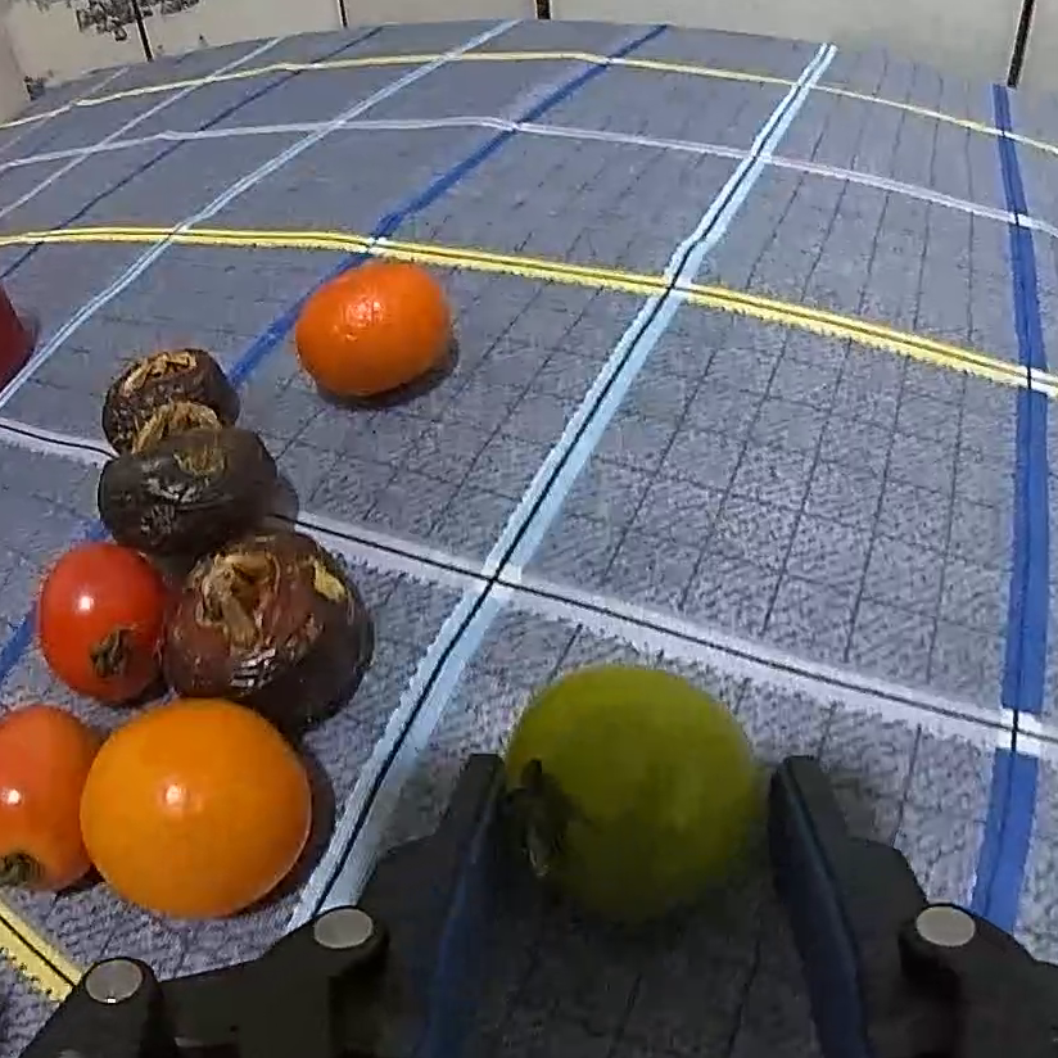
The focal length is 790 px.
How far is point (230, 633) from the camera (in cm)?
12.1
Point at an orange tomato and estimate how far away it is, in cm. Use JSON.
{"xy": [198, 796], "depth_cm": 9.7}
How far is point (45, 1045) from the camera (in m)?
0.05
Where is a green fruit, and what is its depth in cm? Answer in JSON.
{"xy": [633, 773], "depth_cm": 9.6}
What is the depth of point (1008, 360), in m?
0.20
